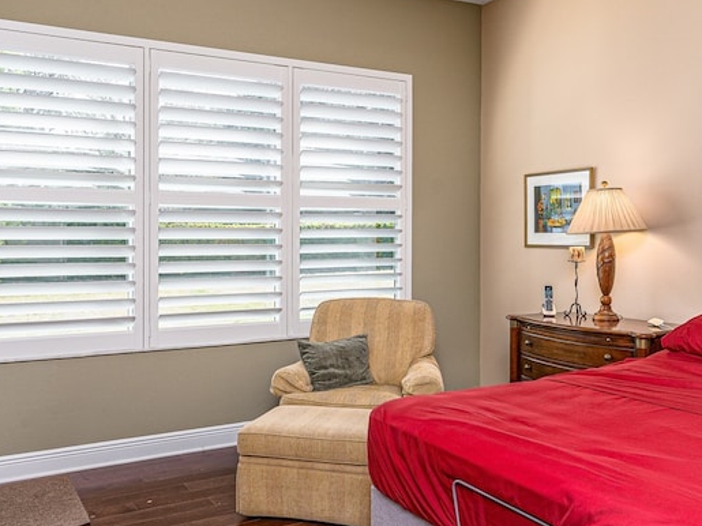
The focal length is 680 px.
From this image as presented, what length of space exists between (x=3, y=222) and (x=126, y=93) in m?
0.98

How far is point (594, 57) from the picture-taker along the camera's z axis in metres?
4.27

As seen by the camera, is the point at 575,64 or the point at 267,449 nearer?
the point at 267,449

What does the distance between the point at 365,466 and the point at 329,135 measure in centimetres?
233

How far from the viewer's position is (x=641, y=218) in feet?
12.7

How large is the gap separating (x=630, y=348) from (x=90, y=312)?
2940 mm

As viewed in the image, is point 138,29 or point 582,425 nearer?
point 582,425

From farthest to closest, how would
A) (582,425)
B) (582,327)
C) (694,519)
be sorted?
(582,327) > (582,425) > (694,519)

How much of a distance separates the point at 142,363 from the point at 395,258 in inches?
73.2

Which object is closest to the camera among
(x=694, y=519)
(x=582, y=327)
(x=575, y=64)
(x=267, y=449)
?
(x=694, y=519)

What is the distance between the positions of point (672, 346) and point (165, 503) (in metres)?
2.53

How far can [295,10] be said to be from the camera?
4447mm

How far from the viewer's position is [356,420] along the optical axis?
3.14m

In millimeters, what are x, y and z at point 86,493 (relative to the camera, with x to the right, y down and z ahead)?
(-1353, 1182, 3495)

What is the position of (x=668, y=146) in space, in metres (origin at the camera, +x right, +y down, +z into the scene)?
(1.79, -0.66, 3.82)

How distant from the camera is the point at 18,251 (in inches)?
143

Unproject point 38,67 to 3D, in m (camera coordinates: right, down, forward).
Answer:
(-1.69, -1.06, 3.67)

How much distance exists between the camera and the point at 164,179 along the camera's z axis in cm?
401

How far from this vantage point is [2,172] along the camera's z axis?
359 centimetres

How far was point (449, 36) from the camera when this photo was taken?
16.5 feet

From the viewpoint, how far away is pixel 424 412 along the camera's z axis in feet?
7.71

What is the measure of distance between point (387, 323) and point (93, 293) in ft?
5.58

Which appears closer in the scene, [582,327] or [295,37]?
[582,327]
